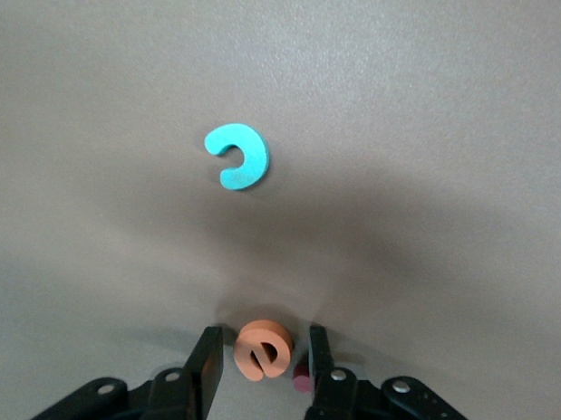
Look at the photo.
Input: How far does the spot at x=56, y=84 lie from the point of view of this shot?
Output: about 0.140 m
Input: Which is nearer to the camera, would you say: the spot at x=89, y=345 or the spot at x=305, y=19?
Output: the spot at x=305, y=19
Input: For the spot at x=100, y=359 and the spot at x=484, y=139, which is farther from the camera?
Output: the spot at x=100, y=359
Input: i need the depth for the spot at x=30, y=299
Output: about 0.164 m
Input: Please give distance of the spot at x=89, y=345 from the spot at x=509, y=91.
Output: about 0.208 m
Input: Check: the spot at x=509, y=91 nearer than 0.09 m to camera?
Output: no
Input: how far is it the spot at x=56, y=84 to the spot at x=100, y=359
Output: about 0.125 m
